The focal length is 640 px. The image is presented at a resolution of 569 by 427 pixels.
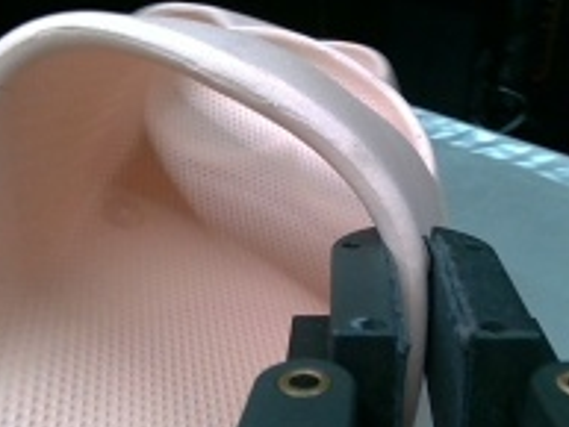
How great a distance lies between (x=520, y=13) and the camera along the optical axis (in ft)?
6.044

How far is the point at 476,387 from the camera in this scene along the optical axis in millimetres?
71

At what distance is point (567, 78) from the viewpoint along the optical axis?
1785mm

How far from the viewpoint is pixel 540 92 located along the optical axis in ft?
6.205

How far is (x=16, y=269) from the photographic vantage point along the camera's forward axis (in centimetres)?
17.2

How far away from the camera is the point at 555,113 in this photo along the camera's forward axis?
185.8 centimetres

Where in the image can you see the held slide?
(86, 307)

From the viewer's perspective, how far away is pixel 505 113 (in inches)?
75.97

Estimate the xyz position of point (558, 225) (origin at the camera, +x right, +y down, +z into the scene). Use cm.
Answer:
(12.5, 0.5, 28.1)

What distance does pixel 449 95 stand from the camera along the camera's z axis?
5.730ft
